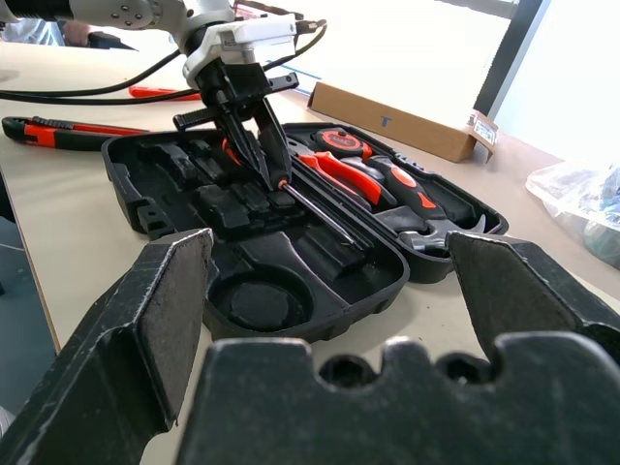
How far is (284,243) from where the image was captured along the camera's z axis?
9.96 inches

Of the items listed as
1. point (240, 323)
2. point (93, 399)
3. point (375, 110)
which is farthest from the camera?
point (375, 110)

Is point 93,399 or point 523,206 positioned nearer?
point 93,399

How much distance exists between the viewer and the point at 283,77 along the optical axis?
34.7 centimetres

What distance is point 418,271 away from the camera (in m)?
0.27

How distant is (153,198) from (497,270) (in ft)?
0.85

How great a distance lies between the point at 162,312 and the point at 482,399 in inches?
2.00

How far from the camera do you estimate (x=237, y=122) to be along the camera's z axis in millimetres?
309

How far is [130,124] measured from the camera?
0.41m

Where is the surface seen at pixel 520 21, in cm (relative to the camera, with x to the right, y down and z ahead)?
(38.8, -37.3, 67.4)

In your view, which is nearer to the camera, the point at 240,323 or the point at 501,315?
the point at 501,315

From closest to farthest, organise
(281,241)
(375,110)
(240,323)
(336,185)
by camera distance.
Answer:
(240,323) < (281,241) < (336,185) < (375,110)

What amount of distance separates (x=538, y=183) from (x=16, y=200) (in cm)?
55.5

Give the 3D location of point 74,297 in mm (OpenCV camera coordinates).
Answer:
(-128, 38, 211)

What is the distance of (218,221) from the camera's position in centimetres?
26.7

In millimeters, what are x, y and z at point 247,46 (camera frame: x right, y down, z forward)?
(-40, -129, 267)

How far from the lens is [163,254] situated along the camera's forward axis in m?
0.07

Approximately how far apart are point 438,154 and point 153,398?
55.3 cm

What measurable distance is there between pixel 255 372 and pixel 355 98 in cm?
57.8

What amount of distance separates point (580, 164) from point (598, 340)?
0.49 m

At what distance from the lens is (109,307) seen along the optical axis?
0.199 feet

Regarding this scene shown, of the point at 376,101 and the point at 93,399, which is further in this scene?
the point at 376,101

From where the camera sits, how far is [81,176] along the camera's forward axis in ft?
1.03
